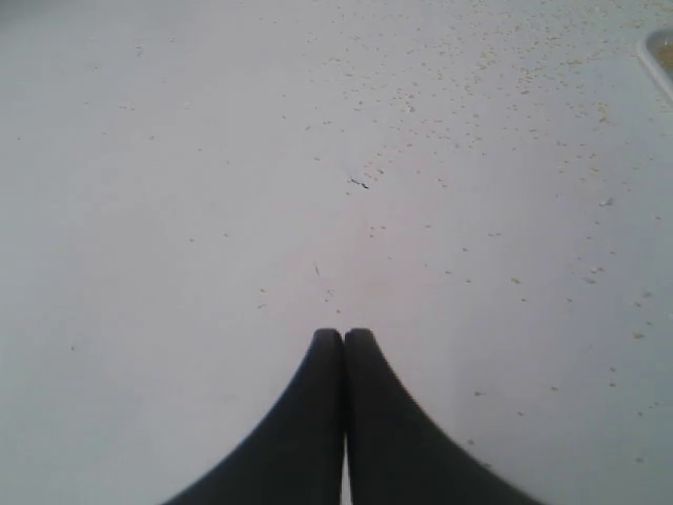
1. the depth at the spot at pixel (x=320, y=303)? Round it. Reply in plain English.
Seen from the camera, the spot at pixel (x=320, y=303) lies at a depth of 27 cm.
2. am i right that the spot at pixel (x=582, y=452) is further from camera than the spot at pixel (x=27, y=339)
no
3. Is it the case that the spot at pixel (x=471, y=118) is closer to the camera than the spot at pixel (x=378, y=307)?
no
4. What is the distance between the camera and the spot at pixel (x=313, y=294)? Round it. Reply in plain English.
The distance from the camera to the spot at pixel (x=313, y=294) comes out to 27 cm.
5. What's the length of the vector from the spot at pixel (x=582, y=452) to the spot at pixel (x=378, y=307)? Round it. Reply in plain English.
The straight-line distance between the spot at pixel (x=582, y=452) and the spot at pixel (x=378, y=307) is 11 cm.
